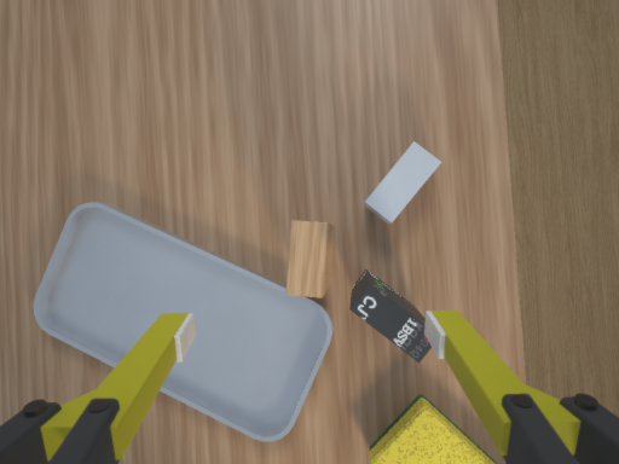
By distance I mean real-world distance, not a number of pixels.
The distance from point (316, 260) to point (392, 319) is 61 mm.
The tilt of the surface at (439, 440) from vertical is 90 degrees.
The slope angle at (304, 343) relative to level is 0 degrees.
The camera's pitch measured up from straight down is 7 degrees.
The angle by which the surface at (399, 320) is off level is 0 degrees.
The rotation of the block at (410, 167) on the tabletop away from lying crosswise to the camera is 51 degrees.
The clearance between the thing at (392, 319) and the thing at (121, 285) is 27 mm.
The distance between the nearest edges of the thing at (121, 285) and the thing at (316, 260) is 7 mm.
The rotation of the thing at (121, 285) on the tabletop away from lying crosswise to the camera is 24 degrees.
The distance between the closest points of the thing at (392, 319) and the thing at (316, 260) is 17 mm.
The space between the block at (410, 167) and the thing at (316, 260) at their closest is 29 mm.
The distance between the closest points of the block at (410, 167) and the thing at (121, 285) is 82 mm.
